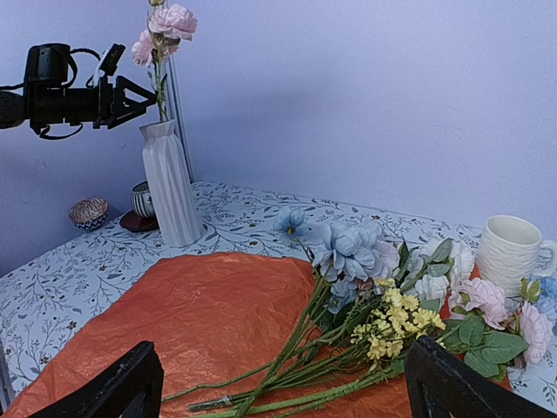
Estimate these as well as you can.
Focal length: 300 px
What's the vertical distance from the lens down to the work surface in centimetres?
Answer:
27.3 cm.
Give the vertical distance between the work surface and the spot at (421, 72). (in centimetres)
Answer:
28.6 cm.
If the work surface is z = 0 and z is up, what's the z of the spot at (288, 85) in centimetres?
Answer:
26.9 cm.
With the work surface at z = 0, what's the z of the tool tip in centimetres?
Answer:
18.8 cm.
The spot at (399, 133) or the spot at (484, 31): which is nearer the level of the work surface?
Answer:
The spot at (399, 133).
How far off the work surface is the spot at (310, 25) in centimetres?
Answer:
40.0 cm.
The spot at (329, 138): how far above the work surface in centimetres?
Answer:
14.9 cm.
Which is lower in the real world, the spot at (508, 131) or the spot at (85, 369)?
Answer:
The spot at (85, 369).
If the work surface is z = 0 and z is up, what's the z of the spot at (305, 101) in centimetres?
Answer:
23.1 cm.
